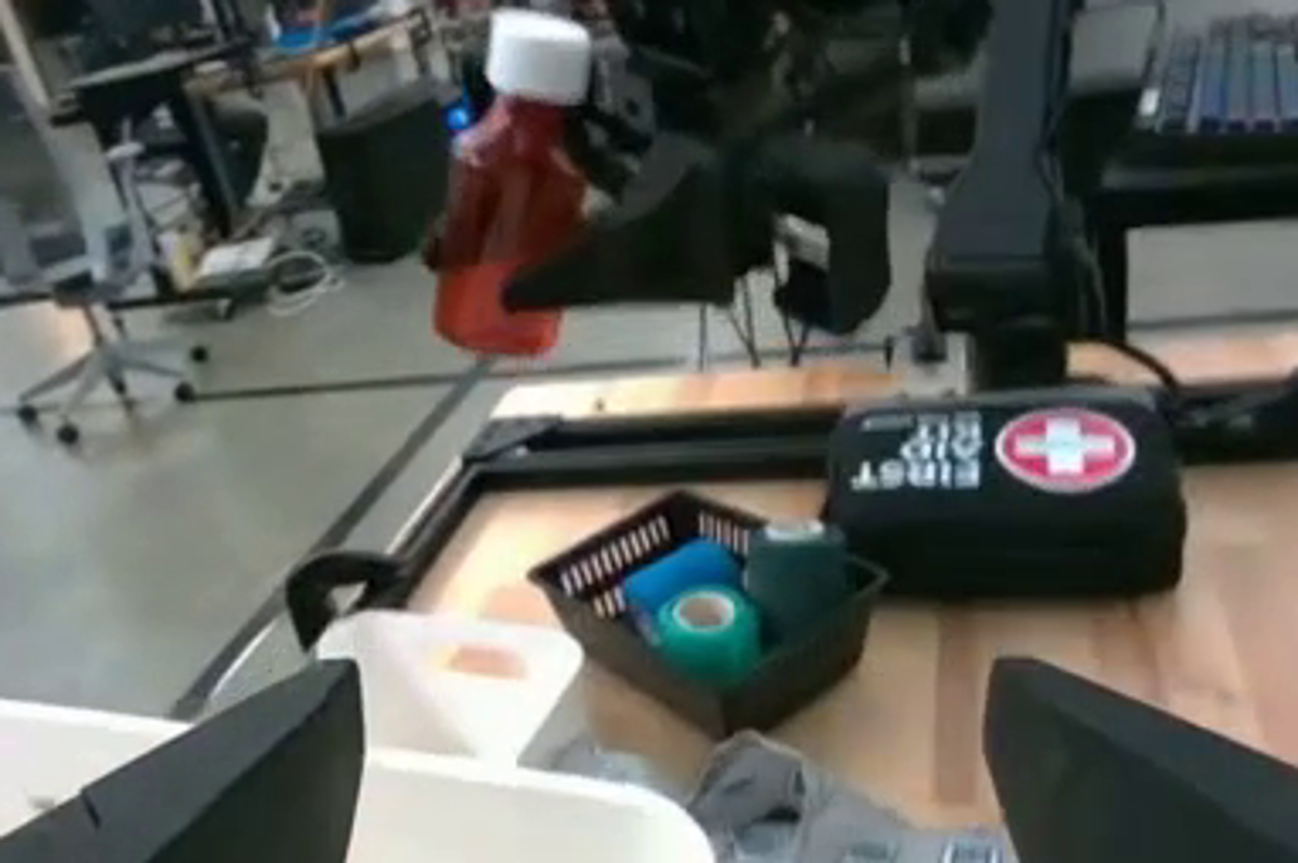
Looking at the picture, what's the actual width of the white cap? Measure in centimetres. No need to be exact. 3
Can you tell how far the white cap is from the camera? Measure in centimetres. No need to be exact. 31
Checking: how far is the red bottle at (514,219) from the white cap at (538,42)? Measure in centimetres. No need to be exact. 5
